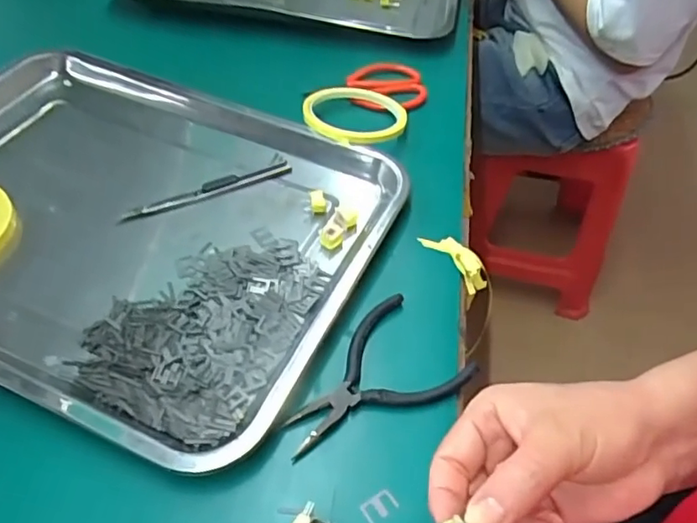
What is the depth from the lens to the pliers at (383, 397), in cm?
35.3
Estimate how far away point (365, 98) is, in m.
0.506
